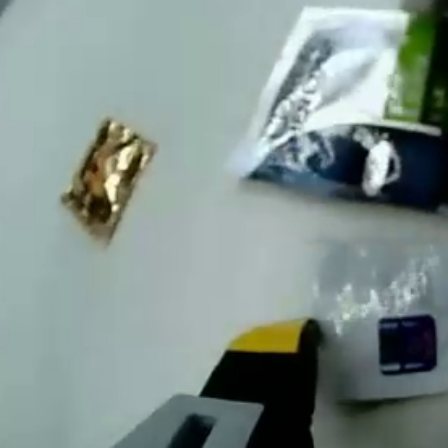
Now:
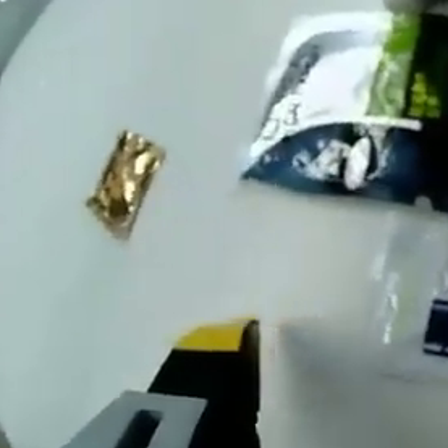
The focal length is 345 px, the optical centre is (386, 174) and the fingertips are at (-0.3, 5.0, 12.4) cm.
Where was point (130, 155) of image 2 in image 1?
[114, 147]
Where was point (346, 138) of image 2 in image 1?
[363, 140]
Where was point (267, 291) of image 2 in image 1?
[273, 302]
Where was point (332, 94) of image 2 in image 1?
[346, 93]
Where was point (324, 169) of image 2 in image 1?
[339, 171]
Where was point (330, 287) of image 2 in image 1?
[344, 296]
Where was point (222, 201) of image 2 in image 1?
[220, 201]
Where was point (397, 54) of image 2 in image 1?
[414, 57]
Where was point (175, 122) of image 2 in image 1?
[163, 113]
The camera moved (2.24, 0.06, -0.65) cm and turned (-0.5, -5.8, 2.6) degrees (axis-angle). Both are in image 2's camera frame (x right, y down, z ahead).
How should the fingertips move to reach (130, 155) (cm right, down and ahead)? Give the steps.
Match in image 1: (114, 147)
Lens distortion: large, but it has little effect on this depth
Corrected for the turn = (114, 147) rotated by (0.5, 5.8, -2.6) degrees = (166, 157)
Shift in x = 166 - 130 = 36 px
Pixels from centre = 166 - 386 = -220 px
Depth = (focal length × move right - pixels from centre × move ahead) / shift = (345 × 2.24 - (-220) × (-0.65)) / 36 = (772.8 - 143) / 36 = 629.8 / 36 = 17.5 cm
Right of the camera ≈ -16.4 cm
Down from the camera ≈ -1.3 cm
Offset = (right, down, depth) - fingertips = (-16.4, -1.3, 17.5) - (-0.3, 5.0, 12.4) = (-16.1, -6.3, 5.1) cm
Between the fingers? no
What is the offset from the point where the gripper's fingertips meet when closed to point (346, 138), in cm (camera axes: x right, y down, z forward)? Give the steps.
Match in image 1: (363, 140)
Lens distortion: small
Corrected for the turn = (363, 140) rotated by (0.5, 5.8, -2.6) degrees = (396, 137)
Shift in x = 396 - 346 = 50 px
Pixels from centre = 396 - 386 = 10 px
Depth = (focal length × move right - pixels from centre × move ahead) / shift = (345 × 2.24 - 10 × (-0.65)) / 50 = (772.8 - (-6.5)) / 50 = 779.3 / 50 = 15.6 cm
Right of the camera = (x - centre x) × depth / focal length = (346 - 386) × 15.6 / 345 = -1.8 cm
Down from the camera = (y - centre y) × depth / focal length = (138 - 174) × 15.6 / 345 = -1.6 cm
Offset = (right, down, depth) - fingertips = (-1.8, -1.6, 15.6) - (-0.3, 5.0, 12.4) = (-1.5, -6.6, 3.2) cm
Between the fingers? no
